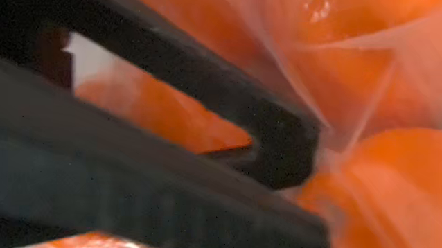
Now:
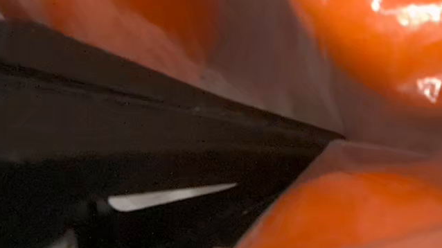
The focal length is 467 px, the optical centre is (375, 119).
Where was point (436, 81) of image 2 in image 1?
moved
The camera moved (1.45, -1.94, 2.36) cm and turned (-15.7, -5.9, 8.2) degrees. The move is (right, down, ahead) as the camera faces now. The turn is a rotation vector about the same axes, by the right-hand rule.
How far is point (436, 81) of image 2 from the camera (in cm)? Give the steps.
In image 1: it moved, so can't triangulate
Depth: about 7.5 cm
